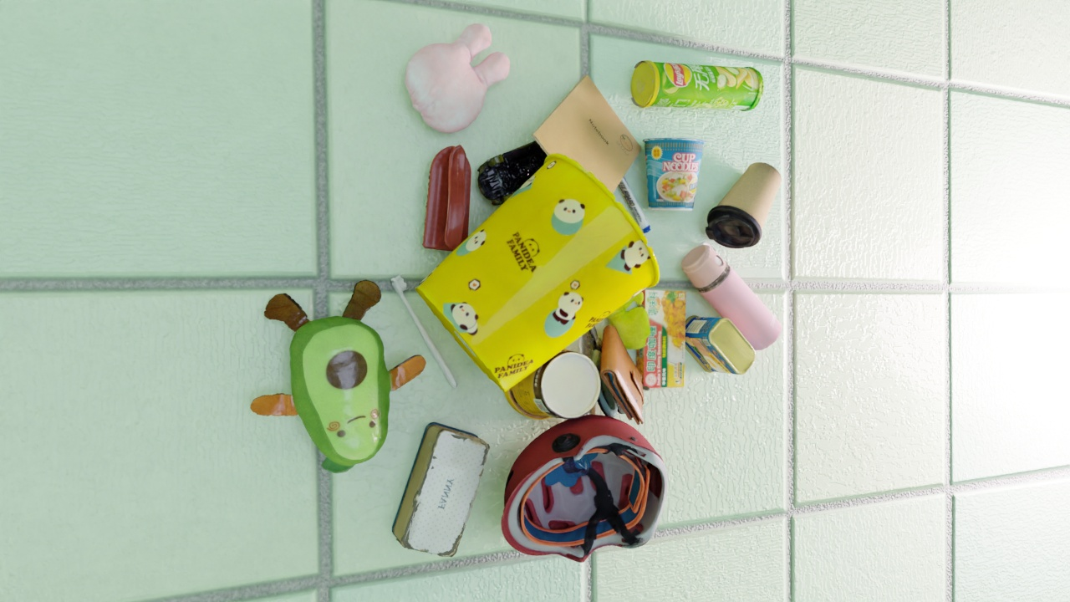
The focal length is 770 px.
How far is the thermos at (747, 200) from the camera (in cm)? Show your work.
Opposite edges: (758, 162), (727, 247)
Actual size across the line of sight ≈ 14.9 cm
Apparent size = √((758 - 727)² + (247 - 162)²) = 90 px
Distance = focal length · actual size / apparent size = 770 · 14.9 / 90 = 127.5 cm
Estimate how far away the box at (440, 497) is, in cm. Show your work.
Opposite edges: (459, 429), (420, 551)
Actual size across the line of sight ≈ 17.7 cm
Apparent size = √((459 - 420)² + (551 - 429)²) = 128 px
Distance = focal length · actual size / apparent size = 770 · 17.7 / 128 = 106.5 cm
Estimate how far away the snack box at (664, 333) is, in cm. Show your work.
Opposite edges: (663, 290), (660, 387)
Actual size across the line of sight ≈ 15.6 cm
Apparent size = √((663 - 660)² + (387 - 290)²) = 97 px
Distance = focal length · actual size / apparent size = 770 · 15.6 / 97 = 123.8 cm
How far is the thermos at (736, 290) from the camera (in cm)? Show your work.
Opposite edges: (688, 252), (773, 342)
Actual size across the line of sight ≈ 20.5 cm
Apparent size = √((773 - 688)² + (342 - 252)²) = 124 px
Distance = focal length · actual size / apparent size = 770 · 20.5 / 124 = 127.3 cm
